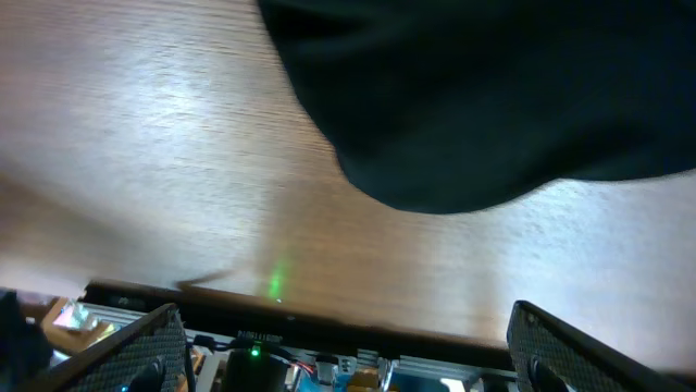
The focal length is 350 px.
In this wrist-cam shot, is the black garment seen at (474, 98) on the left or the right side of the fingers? right
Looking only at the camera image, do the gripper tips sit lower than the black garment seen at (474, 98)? yes
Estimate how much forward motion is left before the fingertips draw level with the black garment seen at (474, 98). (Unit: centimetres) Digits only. 5.1
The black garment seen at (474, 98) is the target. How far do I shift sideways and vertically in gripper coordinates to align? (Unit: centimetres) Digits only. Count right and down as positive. 4.3, -5.0
